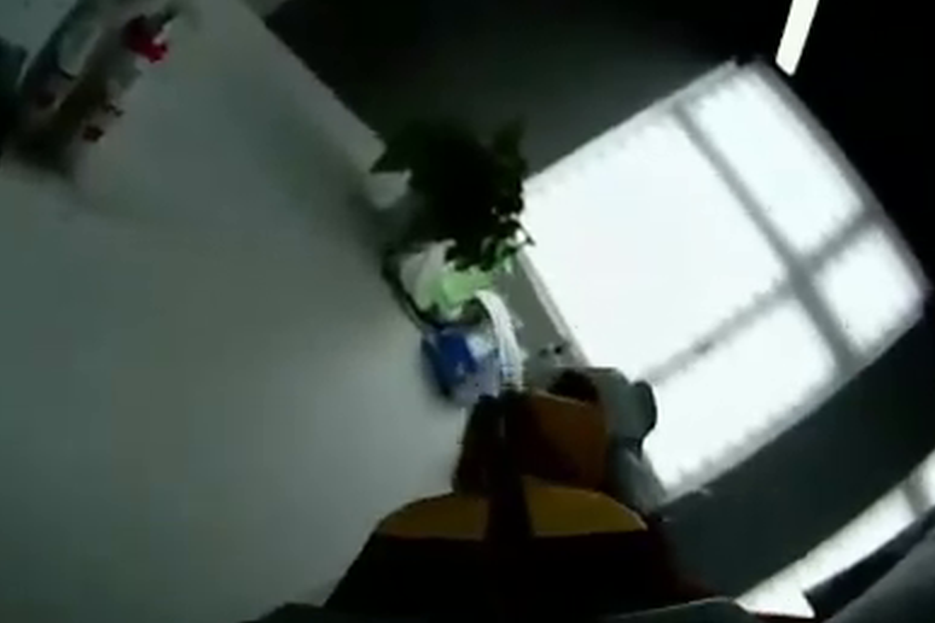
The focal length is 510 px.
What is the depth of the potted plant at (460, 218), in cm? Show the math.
Physical span ≈ 27.0 cm
Edges: (399, 218), (520, 218)
Apparent span = 520 - 399 = 121 px
Distance = focal length · physical span / apparent span = 510 · 27.0 / 121 = 113.8 cm
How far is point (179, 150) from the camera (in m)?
0.497
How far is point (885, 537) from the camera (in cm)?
177.4
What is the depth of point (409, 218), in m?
1.103
